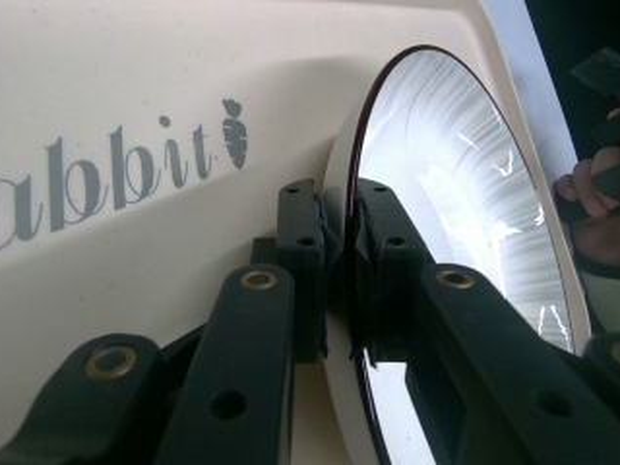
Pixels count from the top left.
The camera depth at the spot at pixel <30, 171> is 8.1 centimeters.
The camera sees the plate at <464, 194> at a depth of 20.0 centimeters.
In camera coordinates, the spot at pixel <150, 66> has a depth of 10.4 centimeters.
Measured in 3D, the distance from the spot at pixel <68, 347> to the spot at pixel <279, 49> is 11.1 centimeters.
